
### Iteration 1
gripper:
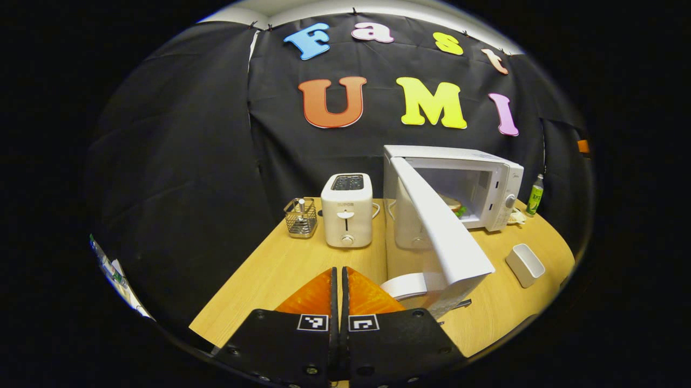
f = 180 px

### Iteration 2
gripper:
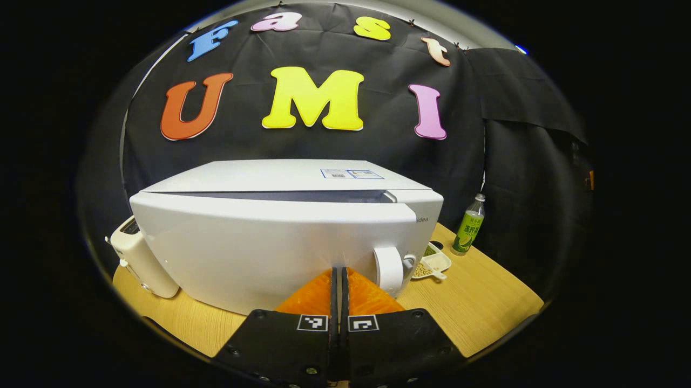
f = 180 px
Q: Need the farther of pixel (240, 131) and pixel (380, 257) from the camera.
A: pixel (240, 131)
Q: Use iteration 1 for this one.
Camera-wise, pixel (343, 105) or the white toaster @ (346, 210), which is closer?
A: white toaster @ (346, 210)
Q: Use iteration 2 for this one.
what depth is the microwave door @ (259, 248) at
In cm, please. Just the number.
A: 12.1
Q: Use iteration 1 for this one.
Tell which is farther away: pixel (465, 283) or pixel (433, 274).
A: pixel (433, 274)
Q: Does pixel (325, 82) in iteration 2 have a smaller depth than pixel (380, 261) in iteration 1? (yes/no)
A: no
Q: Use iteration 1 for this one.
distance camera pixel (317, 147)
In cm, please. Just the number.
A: 71.8
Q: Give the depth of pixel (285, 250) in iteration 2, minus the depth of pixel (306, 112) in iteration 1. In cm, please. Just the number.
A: -53.3
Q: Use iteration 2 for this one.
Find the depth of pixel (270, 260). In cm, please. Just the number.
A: 12.6
